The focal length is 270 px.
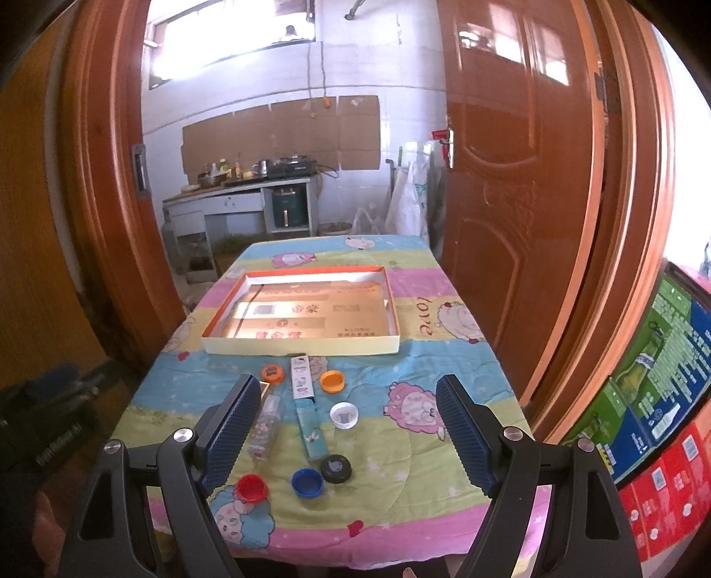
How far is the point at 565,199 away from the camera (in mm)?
416

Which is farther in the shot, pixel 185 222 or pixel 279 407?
pixel 185 222

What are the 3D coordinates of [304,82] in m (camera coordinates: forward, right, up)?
(1.678, -0.375, 1.814)

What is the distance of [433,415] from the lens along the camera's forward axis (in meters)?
0.288

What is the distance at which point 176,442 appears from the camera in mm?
65

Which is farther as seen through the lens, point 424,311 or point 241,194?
point 241,194

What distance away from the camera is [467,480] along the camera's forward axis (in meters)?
0.213

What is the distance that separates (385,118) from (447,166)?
1208 mm

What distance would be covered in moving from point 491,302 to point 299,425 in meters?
0.770

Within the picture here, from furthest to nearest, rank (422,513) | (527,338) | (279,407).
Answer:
(527,338), (279,407), (422,513)

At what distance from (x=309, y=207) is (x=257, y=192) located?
0.375 meters

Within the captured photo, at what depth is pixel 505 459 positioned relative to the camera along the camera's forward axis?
0.064 m

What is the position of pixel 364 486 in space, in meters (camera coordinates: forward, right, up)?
(0.221, 0.013, -0.173)

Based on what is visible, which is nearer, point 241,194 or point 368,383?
point 368,383

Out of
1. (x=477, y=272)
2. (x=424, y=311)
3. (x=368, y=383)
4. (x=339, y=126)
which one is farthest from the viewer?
(x=339, y=126)

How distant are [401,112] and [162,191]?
2.346 metres

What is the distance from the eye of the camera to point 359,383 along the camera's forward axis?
13.27 inches

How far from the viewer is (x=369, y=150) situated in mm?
2001

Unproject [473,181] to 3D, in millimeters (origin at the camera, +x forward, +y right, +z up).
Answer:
(857, 446, 447)

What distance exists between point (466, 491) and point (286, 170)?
184.8 cm

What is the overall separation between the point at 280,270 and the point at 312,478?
427 millimetres

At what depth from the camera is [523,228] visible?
0.603m

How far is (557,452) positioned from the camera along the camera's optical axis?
0.061m
